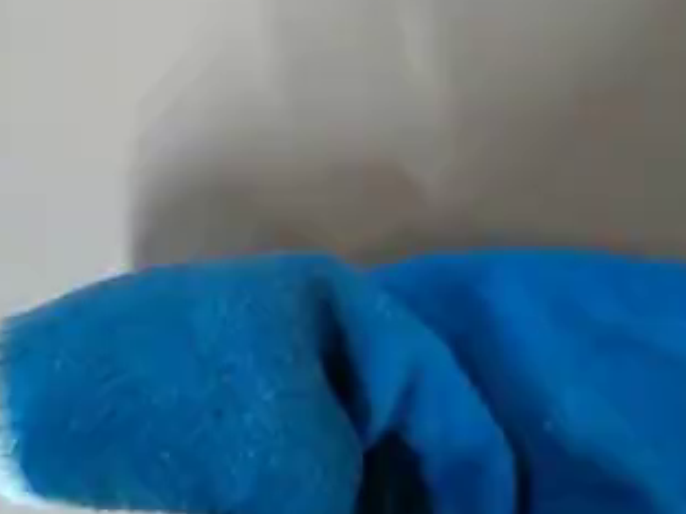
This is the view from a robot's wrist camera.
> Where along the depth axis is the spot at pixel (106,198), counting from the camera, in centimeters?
18.7 cm
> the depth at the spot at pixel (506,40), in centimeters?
15.1 cm
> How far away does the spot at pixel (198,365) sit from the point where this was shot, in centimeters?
12.8 cm
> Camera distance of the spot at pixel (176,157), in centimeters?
17.8 cm
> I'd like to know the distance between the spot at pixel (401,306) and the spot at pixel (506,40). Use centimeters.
5.2 cm
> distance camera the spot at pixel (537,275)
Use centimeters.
15.0 cm
